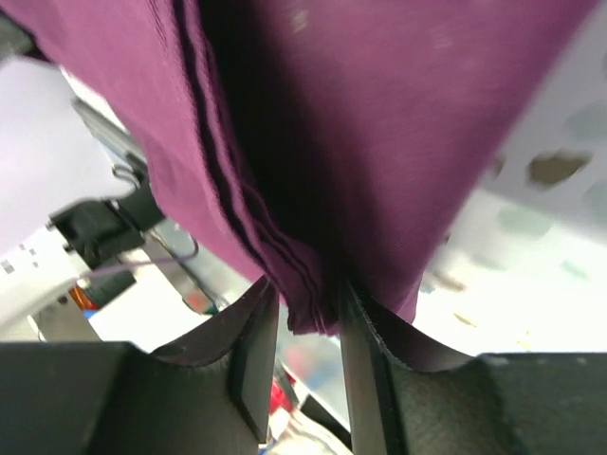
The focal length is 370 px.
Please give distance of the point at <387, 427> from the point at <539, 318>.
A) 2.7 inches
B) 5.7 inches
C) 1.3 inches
B
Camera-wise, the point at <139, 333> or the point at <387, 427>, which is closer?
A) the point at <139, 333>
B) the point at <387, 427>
B
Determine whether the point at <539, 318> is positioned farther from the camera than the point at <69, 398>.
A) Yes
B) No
A
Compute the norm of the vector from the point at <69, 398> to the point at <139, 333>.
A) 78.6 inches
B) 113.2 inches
B
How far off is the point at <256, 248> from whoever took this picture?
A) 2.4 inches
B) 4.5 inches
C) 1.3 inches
B
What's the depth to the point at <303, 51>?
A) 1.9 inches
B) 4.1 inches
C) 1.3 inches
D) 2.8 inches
B
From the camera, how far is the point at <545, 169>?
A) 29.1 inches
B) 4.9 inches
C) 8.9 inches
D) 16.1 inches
B
